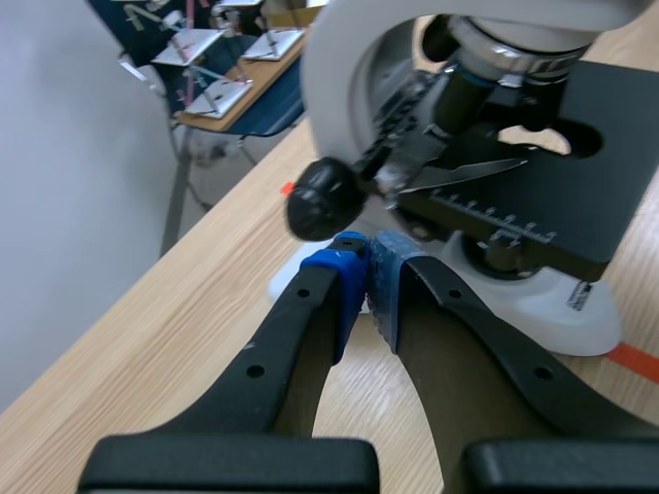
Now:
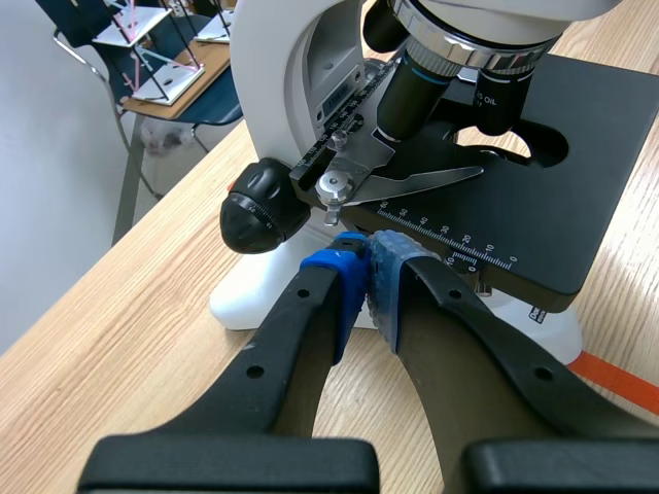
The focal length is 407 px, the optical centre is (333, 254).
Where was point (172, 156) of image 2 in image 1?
[217, 168]
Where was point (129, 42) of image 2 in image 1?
[185, 61]
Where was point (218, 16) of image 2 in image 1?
[264, 36]
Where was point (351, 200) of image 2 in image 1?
[407, 187]
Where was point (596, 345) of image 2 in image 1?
[636, 336]
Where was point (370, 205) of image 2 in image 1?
[423, 192]
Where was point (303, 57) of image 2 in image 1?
[367, 67]
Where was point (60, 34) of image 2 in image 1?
[124, 56]
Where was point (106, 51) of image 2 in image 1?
[163, 70]
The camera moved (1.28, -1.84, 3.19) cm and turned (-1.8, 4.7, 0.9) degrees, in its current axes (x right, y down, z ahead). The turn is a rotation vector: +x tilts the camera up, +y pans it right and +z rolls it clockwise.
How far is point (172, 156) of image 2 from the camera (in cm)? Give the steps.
Match in image 1: (217, 168)
Lens distortion: small
With the camera's turn undone = (217, 168) rotated by (1.8, -4.7, -0.9) degrees = (177, 154)
Parallax in x = 177 - 172 = 5 px, too small to triangulate
Estimated depth ≈ 161.8 cm
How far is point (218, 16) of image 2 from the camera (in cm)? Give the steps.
Match in image 1: (264, 36)
Lens distortion: small
With the camera's turn undone = (264, 36) rotated by (1.8, -4.7, -0.9) degrees = (224, 17)
Parallax in x = 224 - 218 = 6 px, too small to triangulate
Estimated depth ≈ 125.0 cm
